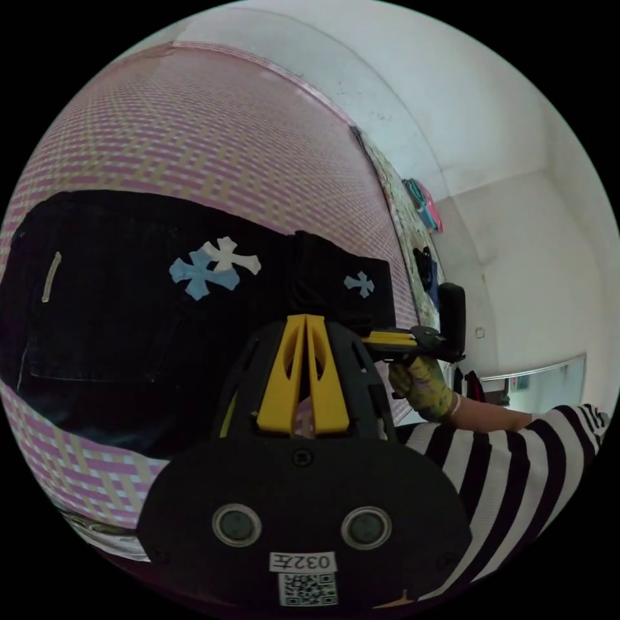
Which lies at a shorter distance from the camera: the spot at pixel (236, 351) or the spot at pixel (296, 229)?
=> The spot at pixel (236, 351).
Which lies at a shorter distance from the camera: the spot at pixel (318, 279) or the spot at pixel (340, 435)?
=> The spot at pixel (340, 435).
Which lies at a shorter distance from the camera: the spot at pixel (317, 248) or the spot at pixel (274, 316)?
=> The spot at pixel (274, 316).
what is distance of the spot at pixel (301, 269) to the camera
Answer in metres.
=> 0.28 meters.
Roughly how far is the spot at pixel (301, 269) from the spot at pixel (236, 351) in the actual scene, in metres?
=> 0.16 meters.
